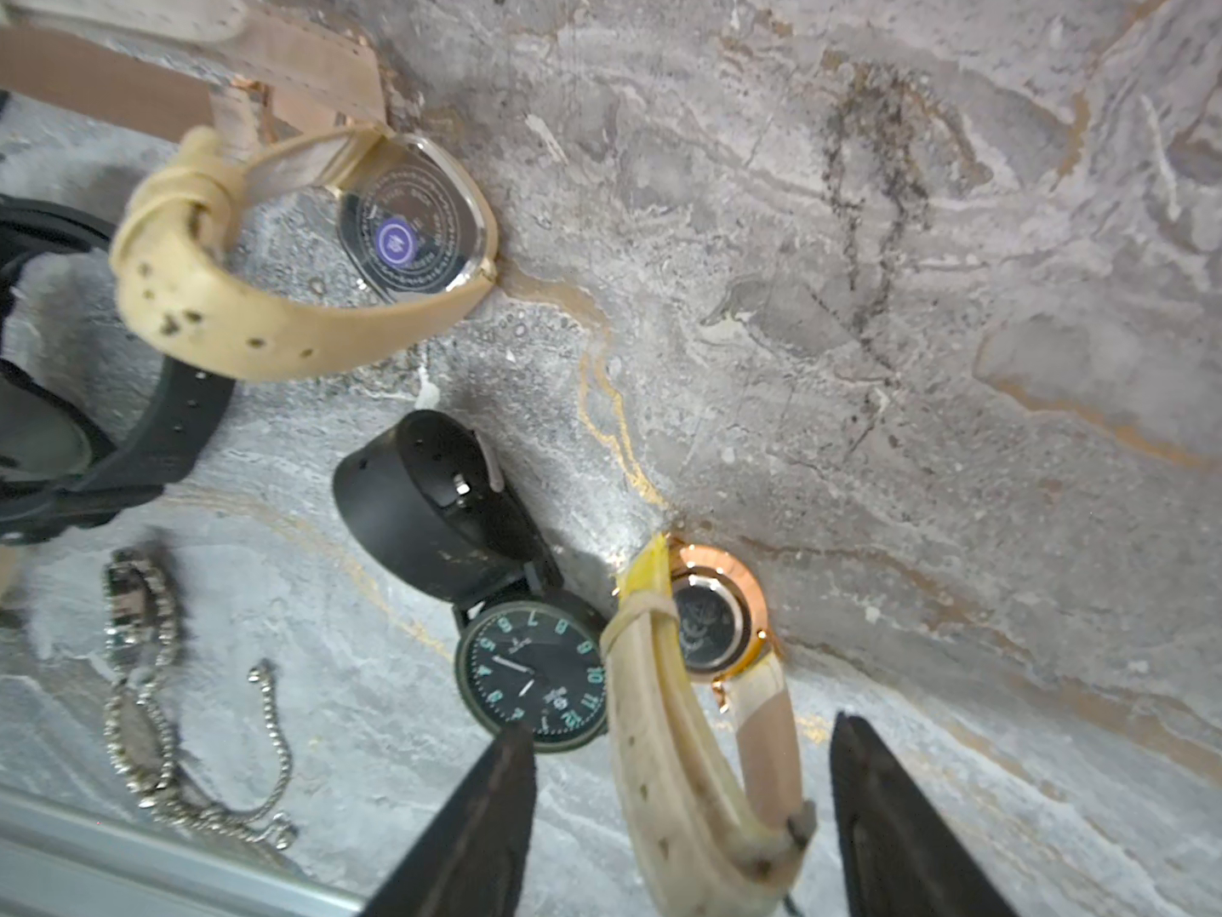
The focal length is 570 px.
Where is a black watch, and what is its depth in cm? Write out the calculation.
Pixel: (431, 507)
Edges: (383, 434), (589, 740)
Apparent span = √((589 − 383)² + (740 − 434)²) = 369 px
Real span ≈ 8.5 cm
Distance from the camera = focal length × real span / apparent span = 570 × 8.5 / 369 = 13.1 cm
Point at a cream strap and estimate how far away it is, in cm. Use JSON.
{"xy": [243, 333], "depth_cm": 7.9}
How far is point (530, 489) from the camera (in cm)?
14.6
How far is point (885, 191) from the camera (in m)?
0.12
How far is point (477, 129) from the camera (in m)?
0.14
